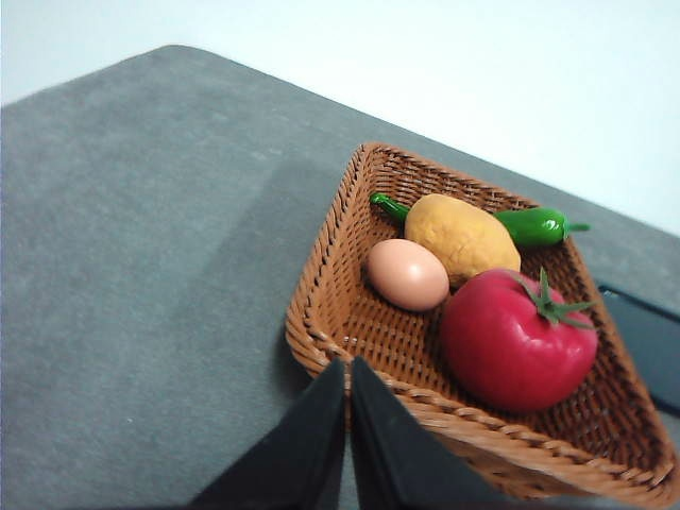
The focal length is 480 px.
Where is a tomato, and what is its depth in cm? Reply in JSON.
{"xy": [521, 347], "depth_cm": 24.6}
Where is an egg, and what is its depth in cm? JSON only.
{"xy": [407, 275], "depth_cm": 31.2}
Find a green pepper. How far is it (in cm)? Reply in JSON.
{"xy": [539, 225], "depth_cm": 39.3}
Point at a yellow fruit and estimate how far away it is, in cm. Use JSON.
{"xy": [465, 238], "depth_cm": 34.2}
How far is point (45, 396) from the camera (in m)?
0.21
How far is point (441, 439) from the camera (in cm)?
22.2
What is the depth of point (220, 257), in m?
0.33
